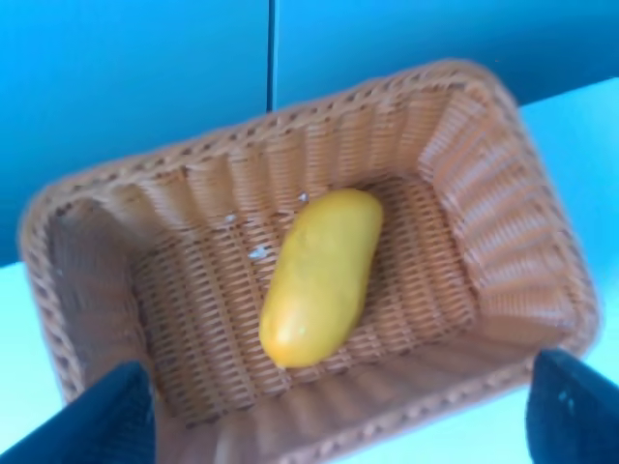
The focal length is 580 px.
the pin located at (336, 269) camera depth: not in this picture
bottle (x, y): bottle not found
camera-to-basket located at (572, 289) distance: 13.1 in
